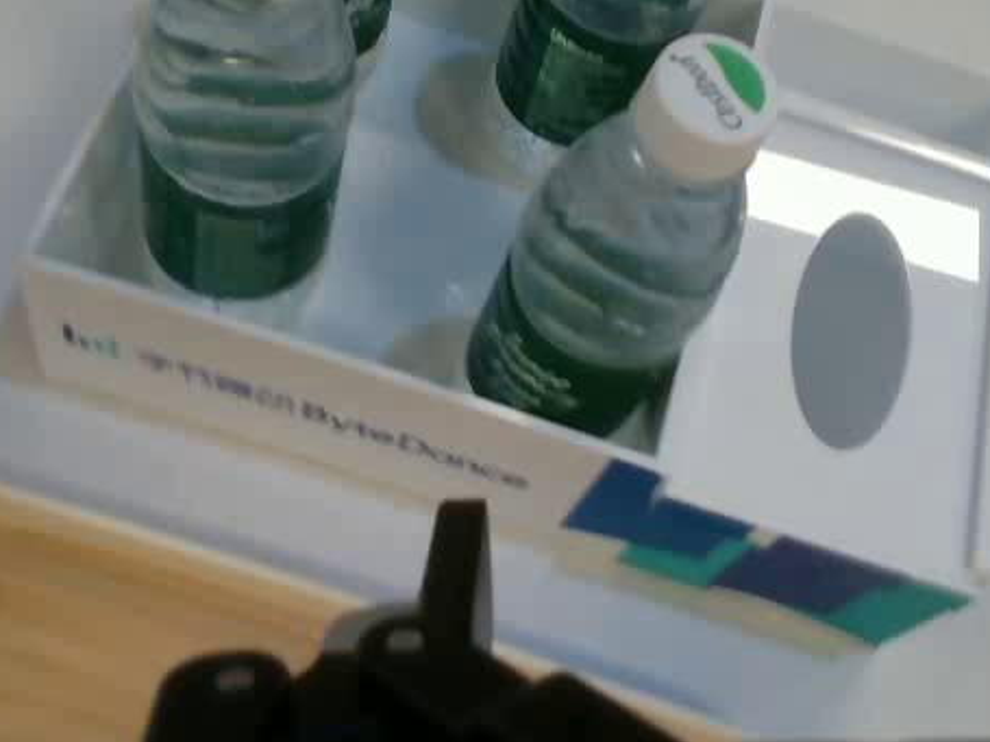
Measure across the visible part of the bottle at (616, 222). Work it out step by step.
Physical span ≈ 5.3 cm
Edge pixels: (541, 190), (727, 270)
Apparent span = √((727 - 541)² + (270 - 190)²) = 202 px
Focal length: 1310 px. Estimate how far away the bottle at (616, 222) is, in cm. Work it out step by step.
Distance from the camera = focal length · physical span / apparent span = 1310 · 5.3 / 202 = 34.4 cm
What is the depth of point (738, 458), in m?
0.393
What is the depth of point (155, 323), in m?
0.380
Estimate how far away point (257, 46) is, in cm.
32.6
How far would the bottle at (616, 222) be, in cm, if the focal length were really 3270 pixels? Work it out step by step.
Distance from the camera = focal length · physical span / apparent span = 3270 · 5.3 / 202 = 85.8 cm
